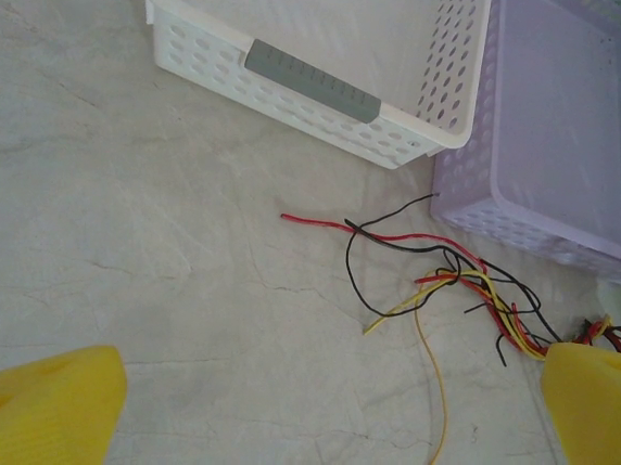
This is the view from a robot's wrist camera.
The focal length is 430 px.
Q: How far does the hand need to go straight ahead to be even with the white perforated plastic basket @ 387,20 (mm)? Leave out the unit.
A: 344
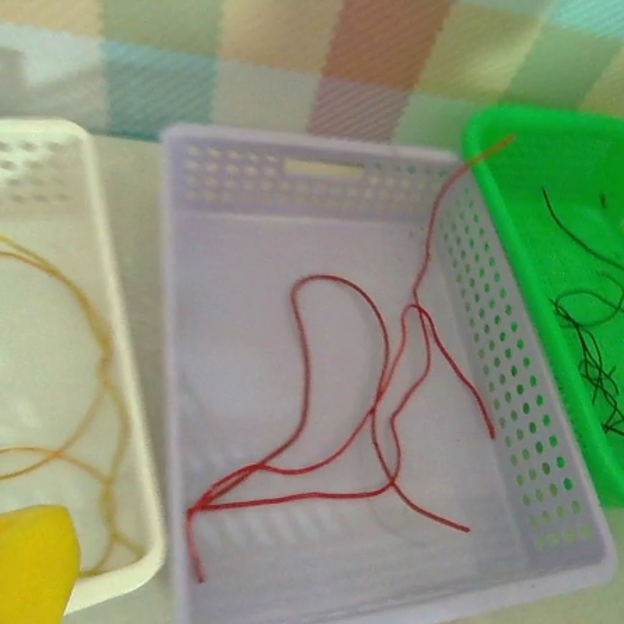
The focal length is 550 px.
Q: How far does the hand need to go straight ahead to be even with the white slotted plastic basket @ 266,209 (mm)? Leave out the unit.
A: 395
